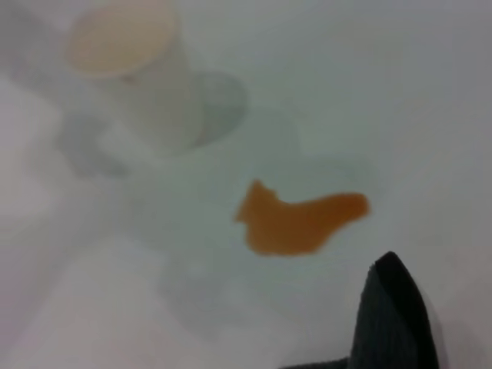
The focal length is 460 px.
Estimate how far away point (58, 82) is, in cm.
39.6
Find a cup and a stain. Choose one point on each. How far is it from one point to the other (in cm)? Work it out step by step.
Cup: pixel (124, 48), depth ≈ 29.6 cm
Stain: pixel (282, 228), depth ≈ 27.1 cm
Gap across the image ≈ 14.9 cm
Depth gap = 29.6 - 27.1 = 2.5 cm
Total distance = sqrt(gap across the image^2 + depth gap^2) = sqrt(14.9^2 + 2.5^2) = 15.1 cm
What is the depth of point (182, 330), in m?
0.250
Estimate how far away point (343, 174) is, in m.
0.282
